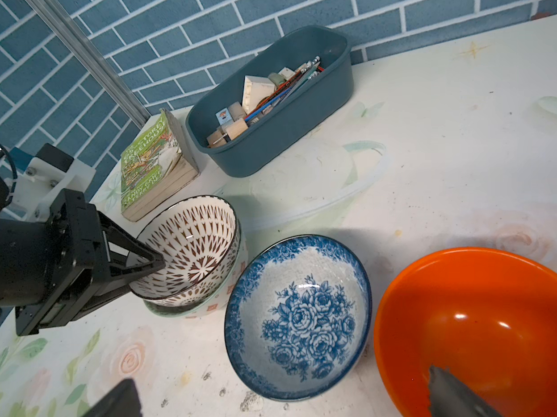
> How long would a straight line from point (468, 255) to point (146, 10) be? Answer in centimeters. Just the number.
63
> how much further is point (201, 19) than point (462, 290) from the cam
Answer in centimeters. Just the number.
34
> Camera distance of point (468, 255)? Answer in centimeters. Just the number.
19
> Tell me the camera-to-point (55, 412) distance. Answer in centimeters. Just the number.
33
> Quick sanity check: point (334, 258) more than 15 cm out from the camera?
Yes.
